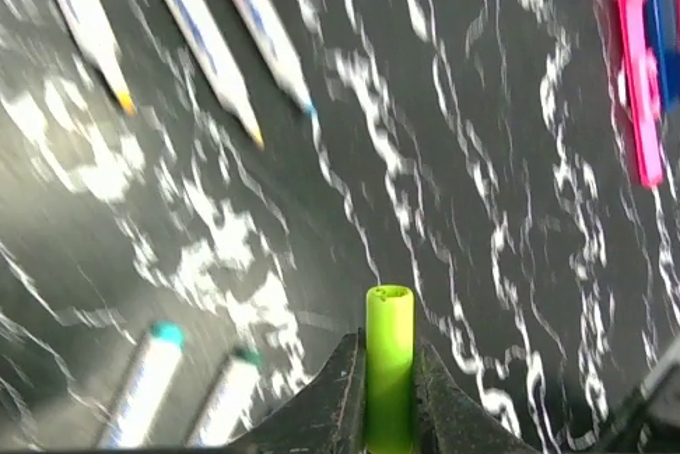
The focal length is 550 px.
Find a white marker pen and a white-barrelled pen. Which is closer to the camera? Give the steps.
White marker pen: at (160, 353), depth ≈ 20.8 cm
White-barrelled pen: at (272, 52), depth ≈ 23.2 cm
Compare the depths: 20.8 < 23.2
Answer: white marker pen
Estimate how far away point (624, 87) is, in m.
0.442
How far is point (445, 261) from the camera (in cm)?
31.8
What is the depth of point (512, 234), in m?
0.357
